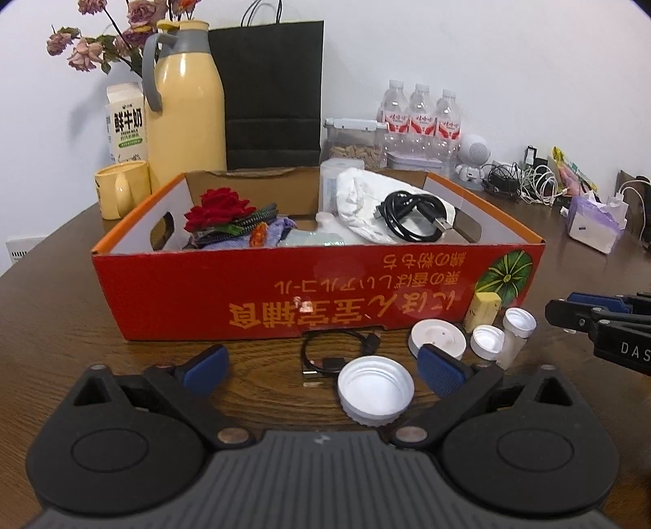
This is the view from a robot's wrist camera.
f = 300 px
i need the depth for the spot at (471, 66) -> Somewhere near 542 millimetres.
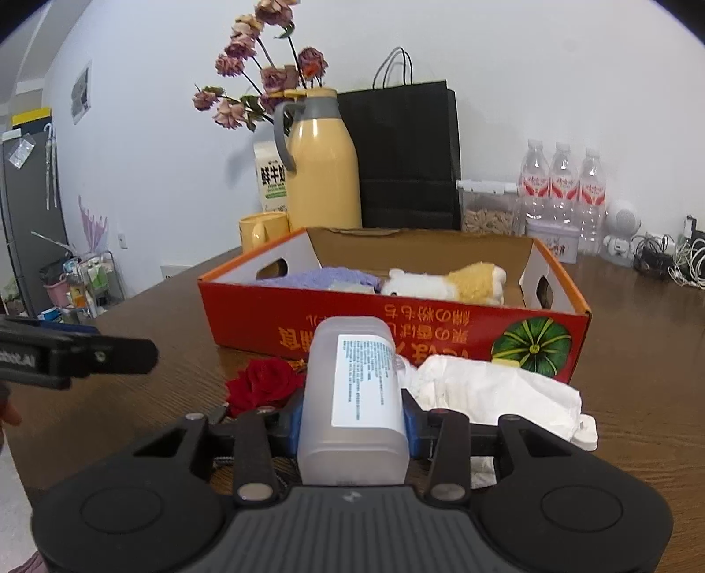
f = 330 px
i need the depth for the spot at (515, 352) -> Somewhere near 208 millimetres.
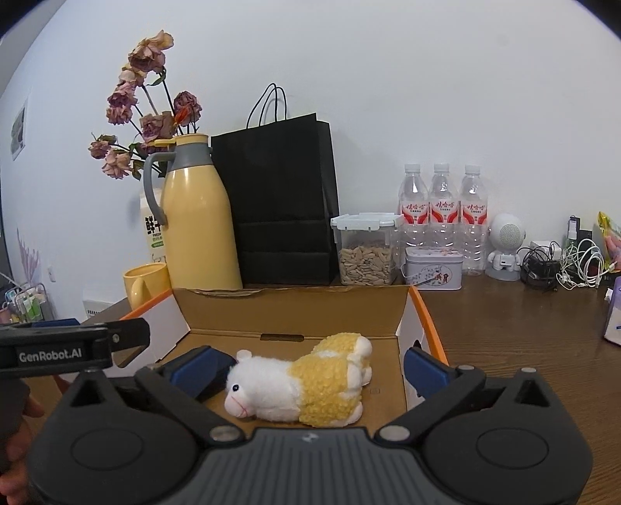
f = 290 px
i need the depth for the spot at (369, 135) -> Somewhere near 549 millimetres.
